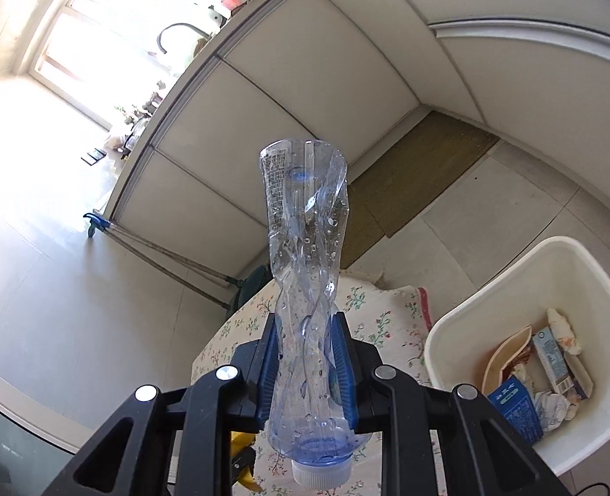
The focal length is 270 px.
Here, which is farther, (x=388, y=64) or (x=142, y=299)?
(x=142, y=299)

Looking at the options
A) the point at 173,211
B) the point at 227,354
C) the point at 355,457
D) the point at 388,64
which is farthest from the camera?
the point at 173,211

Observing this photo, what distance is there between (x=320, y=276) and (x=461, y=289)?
0.554 metres

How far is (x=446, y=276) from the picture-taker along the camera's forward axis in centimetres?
57.0

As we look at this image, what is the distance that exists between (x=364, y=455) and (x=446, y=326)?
7.09 inches

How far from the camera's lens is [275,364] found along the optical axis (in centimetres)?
9.1

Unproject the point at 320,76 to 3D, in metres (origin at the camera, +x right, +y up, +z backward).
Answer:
(0.051, 0.580, -0.781)

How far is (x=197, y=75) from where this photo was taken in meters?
0.714

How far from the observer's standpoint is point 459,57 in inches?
16.19

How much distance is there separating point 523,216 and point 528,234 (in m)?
0.051

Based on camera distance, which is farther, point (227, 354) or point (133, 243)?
point (133, 243)

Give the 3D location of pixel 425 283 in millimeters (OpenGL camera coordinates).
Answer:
(293, -86, -604)

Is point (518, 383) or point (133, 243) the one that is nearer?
point (518, 383)

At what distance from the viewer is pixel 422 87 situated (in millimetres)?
735

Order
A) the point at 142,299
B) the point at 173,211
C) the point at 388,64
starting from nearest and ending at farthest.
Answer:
the point at 388,64 < the point at 142,299 < the point at 173,211

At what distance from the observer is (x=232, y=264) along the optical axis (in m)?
1.198

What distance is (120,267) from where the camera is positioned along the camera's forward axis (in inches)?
34.35

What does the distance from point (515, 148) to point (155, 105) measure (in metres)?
1.691

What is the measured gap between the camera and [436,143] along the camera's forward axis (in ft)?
2.668

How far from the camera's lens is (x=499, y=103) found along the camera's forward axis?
423 mm

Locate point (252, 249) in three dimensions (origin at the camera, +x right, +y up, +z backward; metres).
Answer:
(-0.228, -0.007, -1.170)

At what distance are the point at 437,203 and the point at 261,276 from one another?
68.9cm

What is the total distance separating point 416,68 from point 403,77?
153 mm
